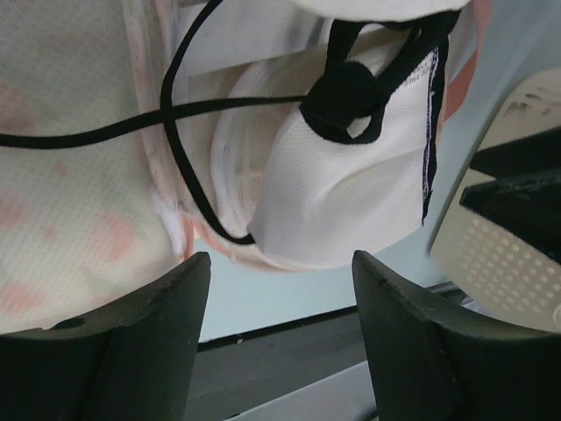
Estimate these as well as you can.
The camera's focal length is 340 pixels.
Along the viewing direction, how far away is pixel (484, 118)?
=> 0.306 m
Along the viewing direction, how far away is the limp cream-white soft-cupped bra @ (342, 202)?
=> 0.173 m
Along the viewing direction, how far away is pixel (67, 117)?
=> 0.126 m
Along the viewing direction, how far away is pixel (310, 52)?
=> 0.149 m
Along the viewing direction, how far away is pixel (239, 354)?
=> 0.296 m
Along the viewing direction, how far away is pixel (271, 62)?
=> 0.145 m
